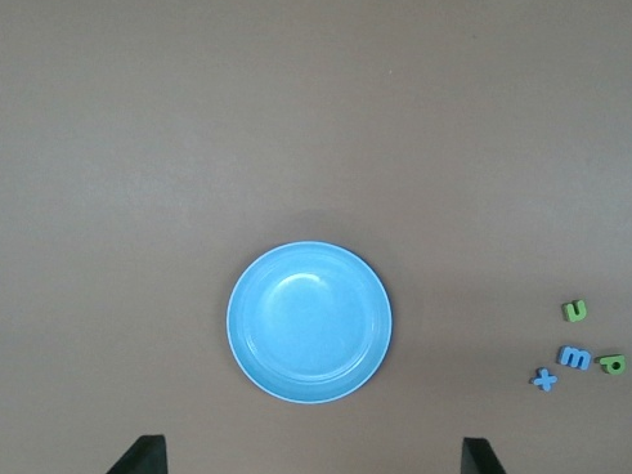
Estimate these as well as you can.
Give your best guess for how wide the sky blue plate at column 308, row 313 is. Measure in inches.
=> About 8 inches.
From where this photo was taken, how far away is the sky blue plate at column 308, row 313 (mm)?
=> Approximately 625 millimeters.
